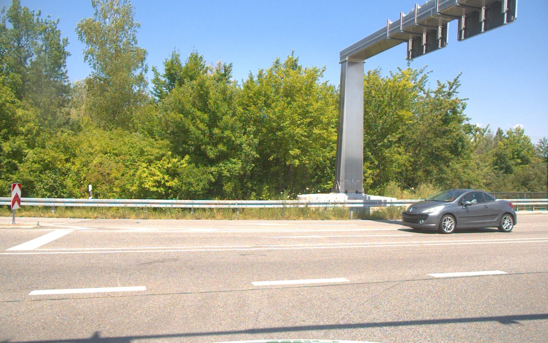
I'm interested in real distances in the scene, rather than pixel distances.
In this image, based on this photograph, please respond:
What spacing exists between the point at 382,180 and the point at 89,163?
56.0 feet

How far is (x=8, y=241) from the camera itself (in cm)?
1104

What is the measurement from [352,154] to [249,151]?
567cm

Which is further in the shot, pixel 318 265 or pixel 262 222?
pixel 262 222

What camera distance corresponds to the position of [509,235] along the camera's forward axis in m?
13.7

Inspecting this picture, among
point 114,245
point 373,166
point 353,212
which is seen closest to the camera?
point 114,245

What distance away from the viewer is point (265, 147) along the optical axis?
2334 centimetres

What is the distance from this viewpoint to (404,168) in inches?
1189

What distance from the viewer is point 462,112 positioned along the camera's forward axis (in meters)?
35.8

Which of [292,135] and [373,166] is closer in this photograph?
[292,135]

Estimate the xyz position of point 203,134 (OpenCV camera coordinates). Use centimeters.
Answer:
(-350, -152, 2165)

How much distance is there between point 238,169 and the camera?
21.6 meters

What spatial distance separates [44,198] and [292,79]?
13160 mm

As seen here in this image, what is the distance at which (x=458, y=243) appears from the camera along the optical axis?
11837 mm

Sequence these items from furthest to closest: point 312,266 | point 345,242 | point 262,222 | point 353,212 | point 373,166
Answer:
point 373,166 → point 353,212 → point 262,222 → point 345,242 → point 312,266

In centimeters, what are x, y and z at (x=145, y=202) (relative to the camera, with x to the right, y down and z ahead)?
(-573, 139, 1978)

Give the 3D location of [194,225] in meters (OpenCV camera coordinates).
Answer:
(-2.97, 1.91, 16.32)

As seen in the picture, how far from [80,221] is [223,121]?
764 centimetres

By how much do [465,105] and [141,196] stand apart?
25.9m

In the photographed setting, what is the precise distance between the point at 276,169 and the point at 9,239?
14449mm

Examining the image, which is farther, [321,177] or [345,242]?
[321,177]

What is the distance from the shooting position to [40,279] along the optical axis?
683cm

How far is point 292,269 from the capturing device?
782 centimetres
